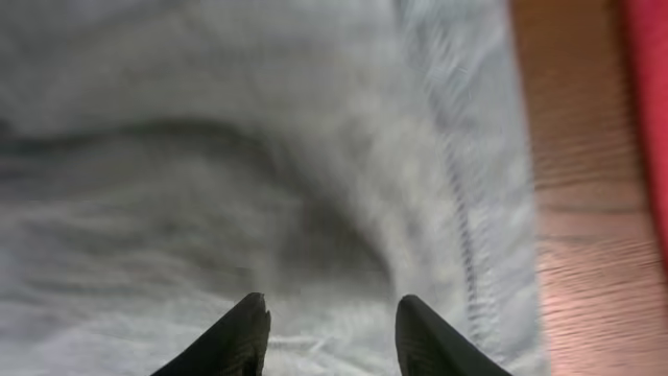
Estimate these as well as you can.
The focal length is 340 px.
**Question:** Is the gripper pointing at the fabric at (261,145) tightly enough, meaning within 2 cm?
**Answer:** no

